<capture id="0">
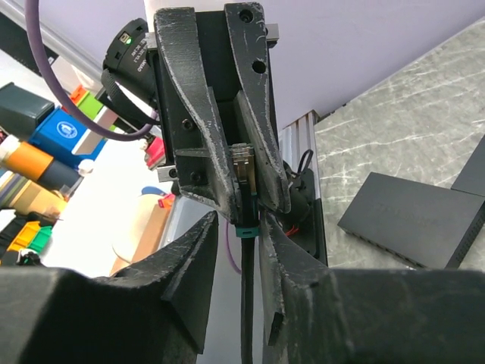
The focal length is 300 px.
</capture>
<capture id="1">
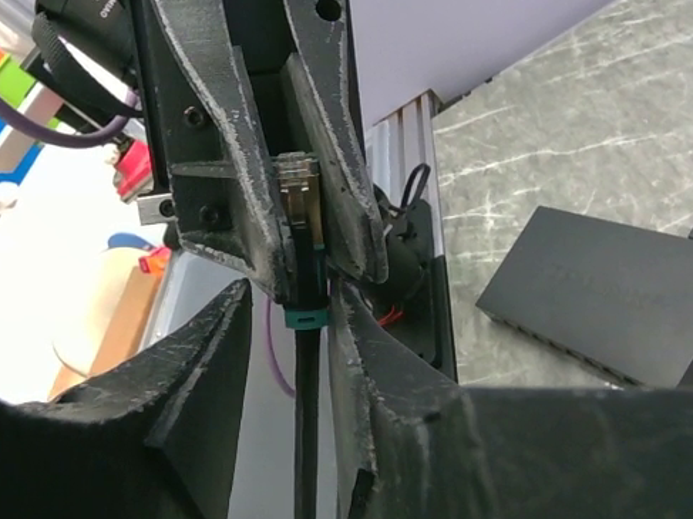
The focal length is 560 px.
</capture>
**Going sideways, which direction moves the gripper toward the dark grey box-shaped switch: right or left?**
Right

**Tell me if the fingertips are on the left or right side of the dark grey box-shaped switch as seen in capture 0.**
Left

